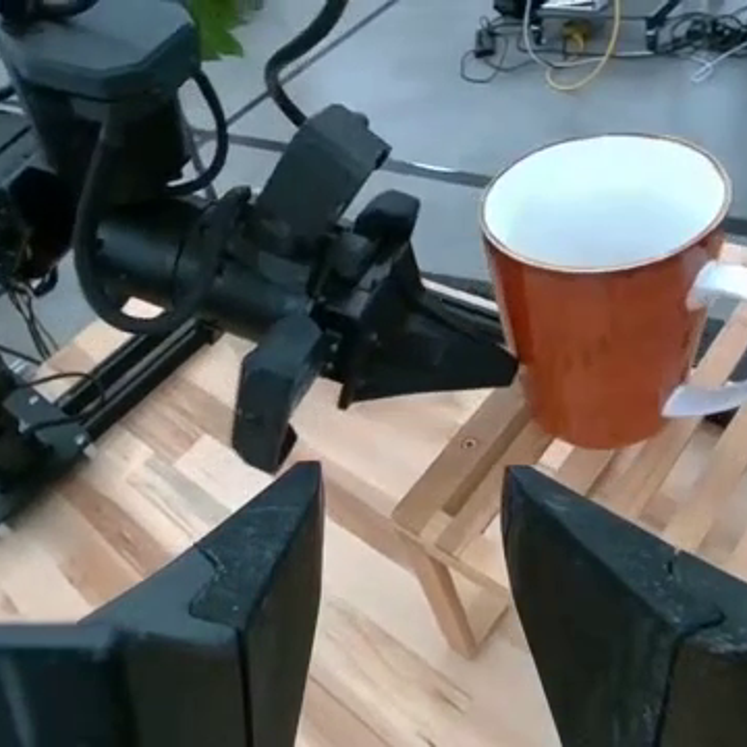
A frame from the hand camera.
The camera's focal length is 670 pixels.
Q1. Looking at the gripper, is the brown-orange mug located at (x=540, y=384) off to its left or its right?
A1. right

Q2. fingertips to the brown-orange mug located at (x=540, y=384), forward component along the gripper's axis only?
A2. 19.3cm

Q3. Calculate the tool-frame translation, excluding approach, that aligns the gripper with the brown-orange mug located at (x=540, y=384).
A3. 7.6cm right / 5.7cm down

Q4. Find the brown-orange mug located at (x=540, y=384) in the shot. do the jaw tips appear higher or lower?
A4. lower

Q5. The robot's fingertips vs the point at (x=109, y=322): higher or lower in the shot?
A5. lower

